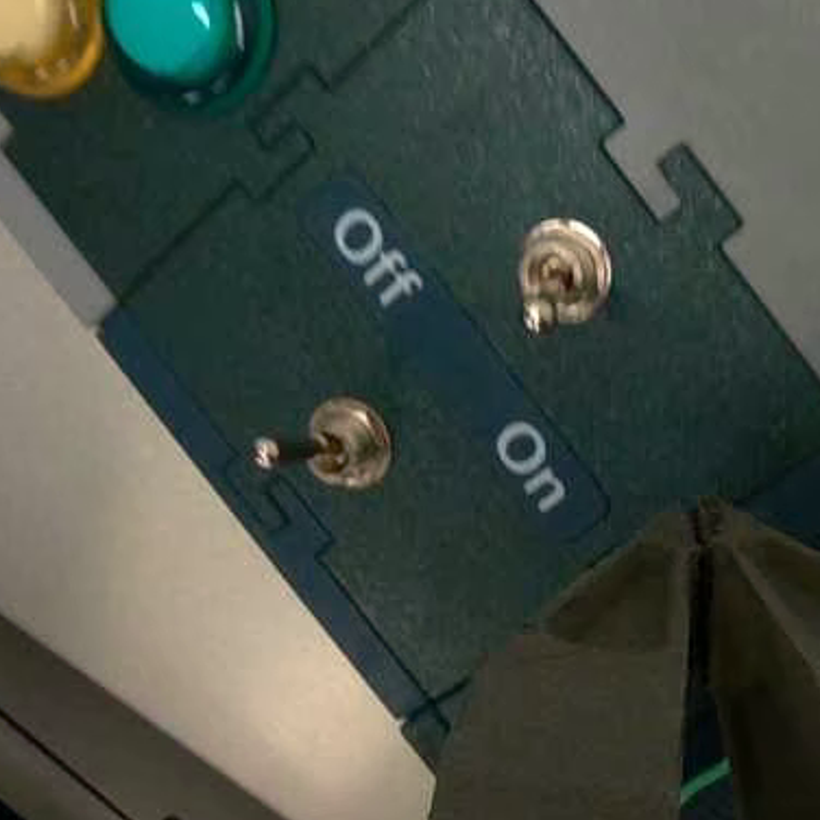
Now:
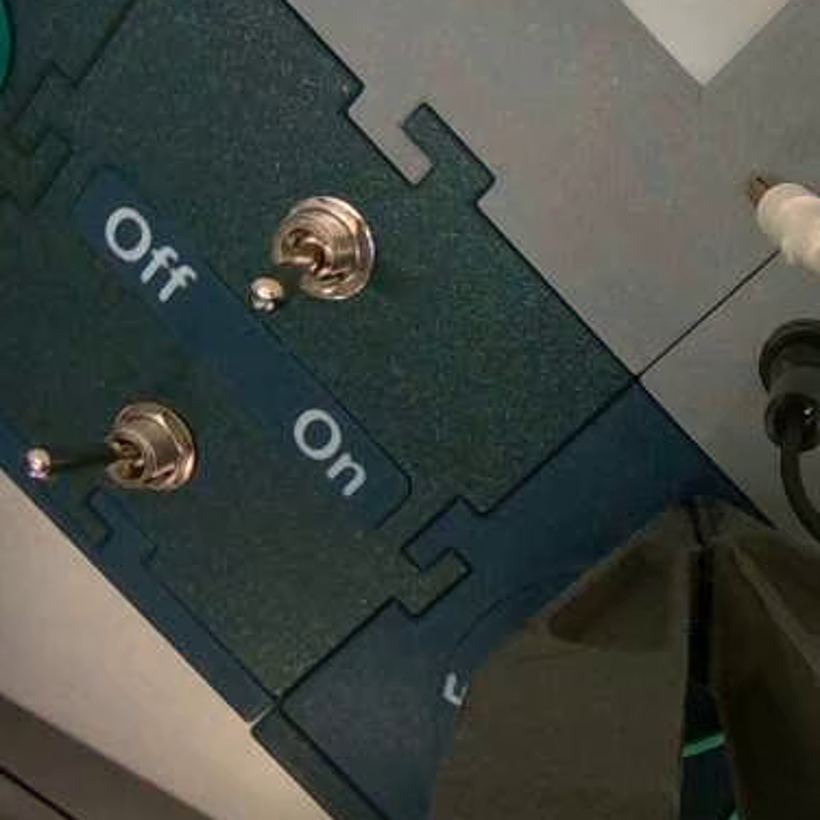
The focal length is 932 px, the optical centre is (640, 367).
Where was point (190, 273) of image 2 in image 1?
[416, 280]
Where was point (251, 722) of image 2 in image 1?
[402, 721]
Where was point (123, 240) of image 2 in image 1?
[352, 241]
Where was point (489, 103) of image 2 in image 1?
[748, 152]
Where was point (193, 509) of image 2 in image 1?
[379, 507]
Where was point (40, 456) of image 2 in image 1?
[267, 446]
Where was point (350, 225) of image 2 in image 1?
[592, 252]
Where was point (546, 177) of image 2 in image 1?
[794, 228]
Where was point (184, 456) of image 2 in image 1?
[381, 456]
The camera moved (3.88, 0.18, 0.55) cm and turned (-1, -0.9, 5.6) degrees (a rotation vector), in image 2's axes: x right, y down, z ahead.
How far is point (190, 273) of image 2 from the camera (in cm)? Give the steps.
Match in image 1: (416, 280)
Lens distortion: small
With the camera's turn undone = (416, 280) rotated by (1, 0.9, -5.6) degrees = (423, 285)
Shift in x = 423 - 190 = 233 px
Pixels from centre = 423 - 640 = -217 px
Depth = (focal length * move right - pixels from centre * move ahead) / shift = (932 * 3.88 - (-217) * 0.55) / 233 = (3616.16 - (-119.35)) / 233 = 3735.51 / 233 = 16.0 cm
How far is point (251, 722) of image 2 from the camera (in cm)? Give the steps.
Match in image 1: (402, 721)
Lens distortion: small
With the camera's turn undone = (402, 721) rotated by (1, 0.9, -5.6) degrees = (453, 722)
Shift in x = 453 - 251 = 202 px
Pixels from centre = 453 - 640 = -187 px
Depth = (focal length * move right - pixels from centre * move ahead) / shift = (932 * 3.88 - (-187) * 0.55) / 202 = (3616.16 - (-102.85)) / 202 = 3719.01 / 202 = 18.4 cm
